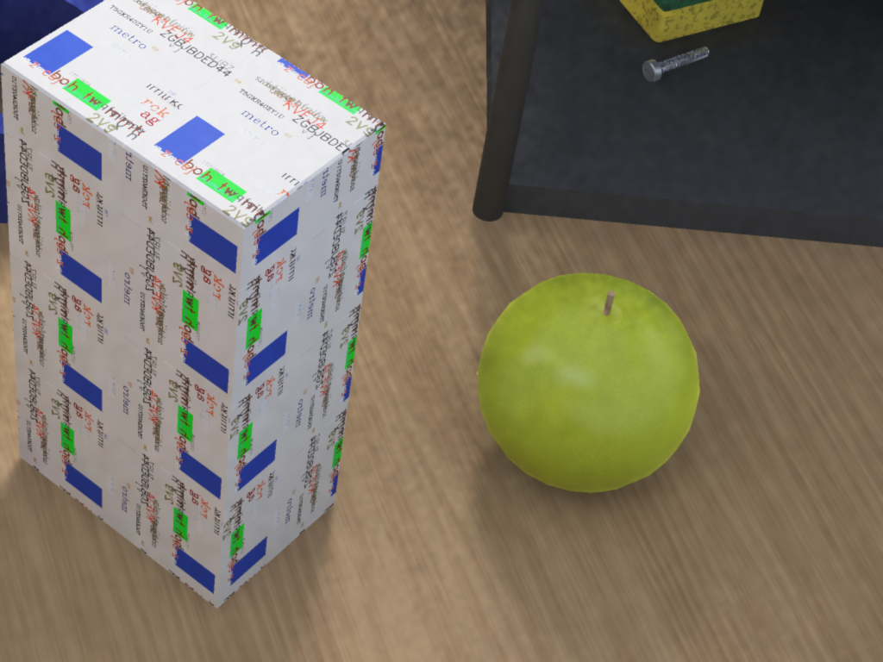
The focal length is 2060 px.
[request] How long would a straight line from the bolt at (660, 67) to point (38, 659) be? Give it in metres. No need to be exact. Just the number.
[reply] 0.38
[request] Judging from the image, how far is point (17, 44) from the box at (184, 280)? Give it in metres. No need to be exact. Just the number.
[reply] 0.30
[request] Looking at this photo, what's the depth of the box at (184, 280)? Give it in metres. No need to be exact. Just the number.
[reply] 0.60
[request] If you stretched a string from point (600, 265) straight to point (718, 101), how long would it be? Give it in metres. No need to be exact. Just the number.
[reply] 0.11
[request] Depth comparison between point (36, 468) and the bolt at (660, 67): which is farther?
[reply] bolt at (660, 67)
